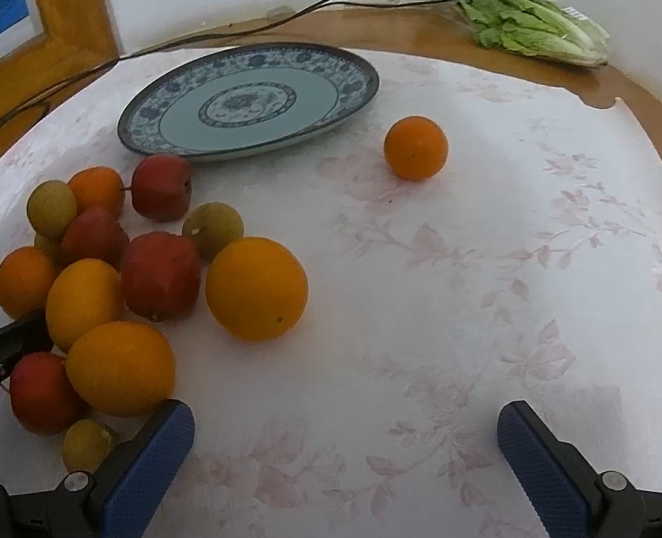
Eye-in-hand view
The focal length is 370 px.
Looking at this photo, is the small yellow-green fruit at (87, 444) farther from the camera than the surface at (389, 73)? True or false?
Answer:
False
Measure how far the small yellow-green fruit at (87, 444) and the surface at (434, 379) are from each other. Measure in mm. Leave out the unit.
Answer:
117
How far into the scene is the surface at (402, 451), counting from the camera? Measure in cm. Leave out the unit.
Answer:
10.2
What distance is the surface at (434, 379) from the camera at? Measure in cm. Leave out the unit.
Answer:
11.7
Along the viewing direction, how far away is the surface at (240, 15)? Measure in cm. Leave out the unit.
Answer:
42.7
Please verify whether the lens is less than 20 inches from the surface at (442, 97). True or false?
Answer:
True
